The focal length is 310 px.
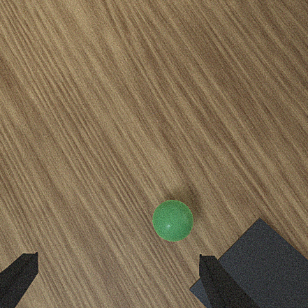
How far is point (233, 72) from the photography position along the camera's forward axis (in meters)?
0.342

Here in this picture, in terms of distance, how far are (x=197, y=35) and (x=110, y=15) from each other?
0.365ft

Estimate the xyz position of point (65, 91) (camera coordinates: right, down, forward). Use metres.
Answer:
(-0.112, -0.079, 0.379)

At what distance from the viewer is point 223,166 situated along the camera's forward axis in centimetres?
33.9

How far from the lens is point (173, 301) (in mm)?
342

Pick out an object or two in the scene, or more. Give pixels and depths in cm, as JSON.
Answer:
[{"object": "tile", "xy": [277, 277], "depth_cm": 31.9}, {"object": "ball", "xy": [173, 221], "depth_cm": 30.4}]

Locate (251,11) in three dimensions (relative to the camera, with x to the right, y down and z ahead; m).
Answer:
(0.106, -0.156, 0.342)

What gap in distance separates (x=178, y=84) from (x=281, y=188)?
0.157 meters

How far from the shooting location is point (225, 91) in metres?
0.343

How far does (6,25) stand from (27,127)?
145 millimetres

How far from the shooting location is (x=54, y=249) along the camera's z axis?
37.1cm

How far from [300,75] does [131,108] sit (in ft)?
0.601

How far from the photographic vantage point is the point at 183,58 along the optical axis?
0.353 meters

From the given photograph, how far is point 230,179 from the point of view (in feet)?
1.107

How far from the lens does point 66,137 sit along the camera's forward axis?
0.375 meters
